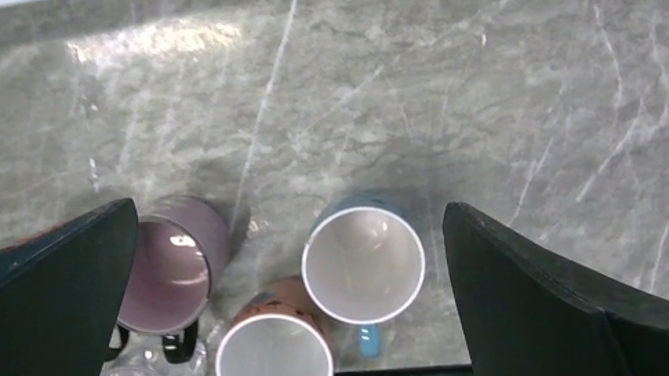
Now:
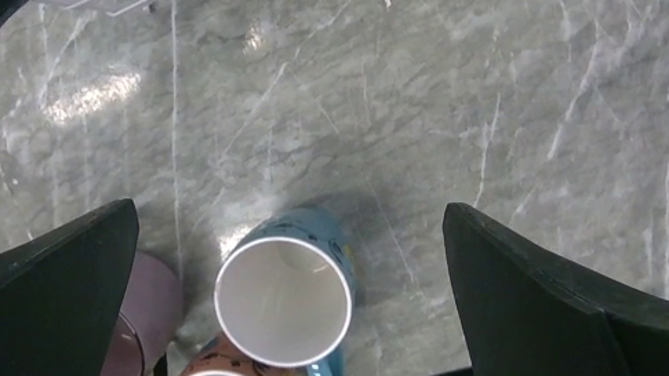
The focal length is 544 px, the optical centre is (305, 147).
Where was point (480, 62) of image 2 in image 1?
[544, 108]
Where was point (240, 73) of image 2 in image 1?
[341, 64]
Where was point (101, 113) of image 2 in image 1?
[200, 66]
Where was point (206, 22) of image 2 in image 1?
[323, 12]
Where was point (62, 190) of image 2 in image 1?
[139, 127]
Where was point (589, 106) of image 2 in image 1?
[619, 166]
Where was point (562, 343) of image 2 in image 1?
on the gripper
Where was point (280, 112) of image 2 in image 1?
[366, 107]
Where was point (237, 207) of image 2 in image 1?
[303, 180]
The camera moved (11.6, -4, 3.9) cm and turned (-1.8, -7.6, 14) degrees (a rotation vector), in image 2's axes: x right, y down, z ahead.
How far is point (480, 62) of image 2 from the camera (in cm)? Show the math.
Match in image 1: (544, 108)
Lens distortion: small
With the camera's turn undone = (544, 108) rotated by (1.8, 7.6, -14) degrees = (616, 17)
Parallax in x = 616 - 480 = 136 px
Pixels from centre = 616 - 305 = 311 px
Depth = (focal length · move right - pixels from centre · move ahead) / parallax = (544 · 11.6 - 311 · 3.9) / 136 = (6310.4 - 1212.9) / 136 = 5097.5 / 136 = 37.5 cm
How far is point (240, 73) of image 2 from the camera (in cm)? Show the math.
Match in image 1: (341, 64)
Lens distortion: small
With the camera's turn undone = (341, 64) rotated by (1.8, 7.6, -14) degrees = (390, 30)
Parallax in x = 390 - 240 = 150 px
Pixels from centre = 390 - 305 = 85 px
Depth = (focal length · move right - pixels from centre · move ahead) / parallax = (544 · 11.6 - 85 · 3.9) / 150 = (6310.4 - 331.5) / 150 = 5978.9 / 150 = 39.9 cm
